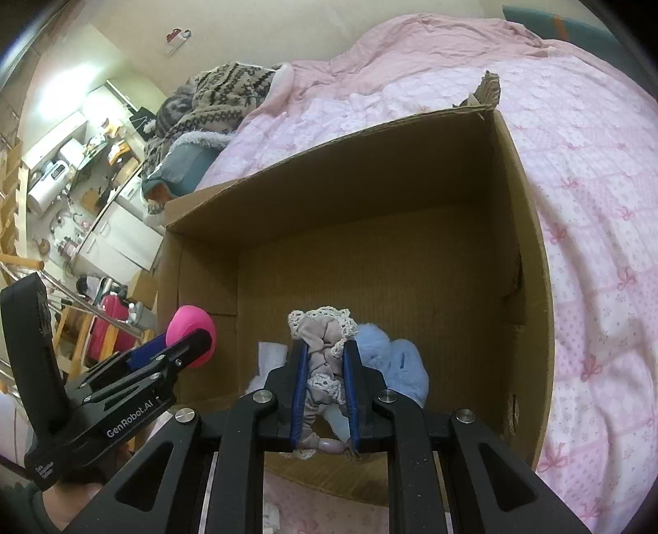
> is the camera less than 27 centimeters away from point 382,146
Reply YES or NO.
YES
